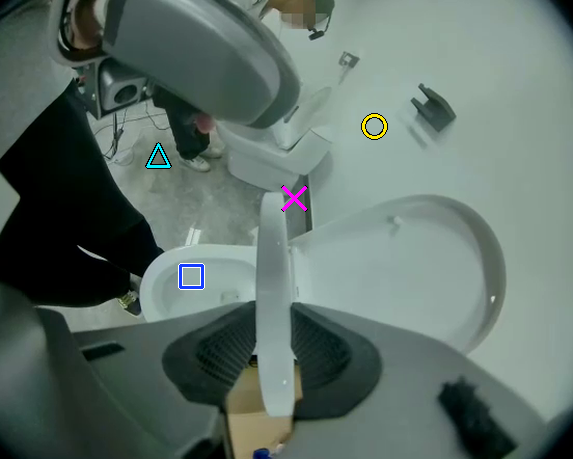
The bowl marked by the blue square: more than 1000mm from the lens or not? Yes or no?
No
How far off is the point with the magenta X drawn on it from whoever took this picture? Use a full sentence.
The point with the magenta X drawn on it lies at roughly 1280mm from the camera.
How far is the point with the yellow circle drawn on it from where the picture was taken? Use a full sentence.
The distance from the camera to the point with the yellow circle drawn on it comes out to 691mm.
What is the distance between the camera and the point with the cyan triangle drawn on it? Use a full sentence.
The distance between the lens and the point with the cyan triangle drawn on it is 882mm.
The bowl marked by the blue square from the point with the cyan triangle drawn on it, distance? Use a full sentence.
The Euclidean distance from the bowl marked by the blue square to the point with the cyan triangle drawn on it measures 1007mm.
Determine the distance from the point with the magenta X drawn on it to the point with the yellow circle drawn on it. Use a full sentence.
The point with the yellow circle drawn on it lies at a distance from the point with the magenta X drawn on it of about 775mm.
